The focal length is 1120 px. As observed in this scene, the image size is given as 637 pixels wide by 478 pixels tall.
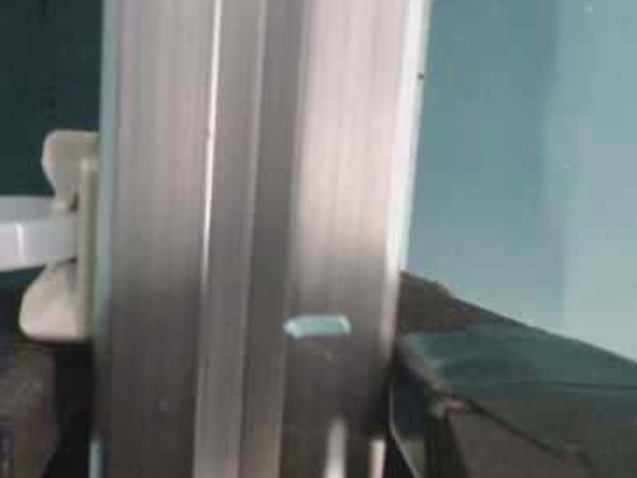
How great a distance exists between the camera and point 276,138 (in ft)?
0.337

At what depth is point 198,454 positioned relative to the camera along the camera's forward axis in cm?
10.7

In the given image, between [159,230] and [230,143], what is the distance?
10mm

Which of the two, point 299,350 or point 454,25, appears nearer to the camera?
point 299,350

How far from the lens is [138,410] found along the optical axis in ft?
0.345

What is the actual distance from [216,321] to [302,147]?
1.8 cm

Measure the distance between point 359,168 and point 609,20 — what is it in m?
0.075

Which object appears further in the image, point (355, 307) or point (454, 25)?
point (454, 25)

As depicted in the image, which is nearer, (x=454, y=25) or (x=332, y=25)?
(x=332, y=25)

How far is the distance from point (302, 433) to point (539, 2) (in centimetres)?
8.2

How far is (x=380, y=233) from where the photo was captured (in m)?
0.106

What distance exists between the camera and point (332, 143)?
0.340 ft

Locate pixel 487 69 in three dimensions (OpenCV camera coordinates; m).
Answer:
(0.024, -0.025, 0.164)

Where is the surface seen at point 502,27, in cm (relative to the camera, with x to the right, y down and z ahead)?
(2.6, -3.0, 16.3)

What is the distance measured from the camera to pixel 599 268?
17.3 centimetres

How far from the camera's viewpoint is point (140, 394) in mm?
105

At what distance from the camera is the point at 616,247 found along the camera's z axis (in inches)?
6.79

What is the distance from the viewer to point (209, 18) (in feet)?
0.327

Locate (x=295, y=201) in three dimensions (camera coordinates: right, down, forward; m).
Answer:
(-0.002, -0.003, 0.104)
